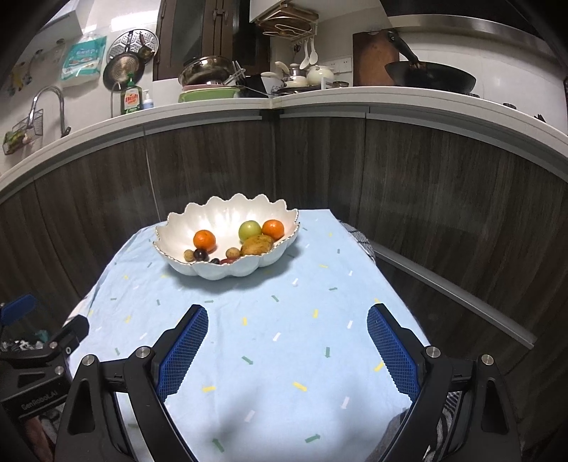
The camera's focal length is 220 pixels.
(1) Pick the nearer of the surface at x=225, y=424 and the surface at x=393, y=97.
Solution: the surface at x=225, y=424
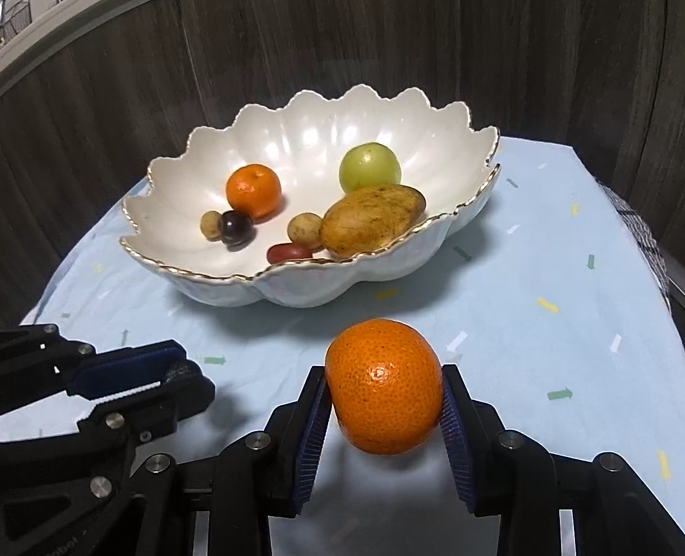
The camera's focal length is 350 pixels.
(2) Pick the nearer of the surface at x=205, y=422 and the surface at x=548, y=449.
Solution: the surface at x=548, y=449
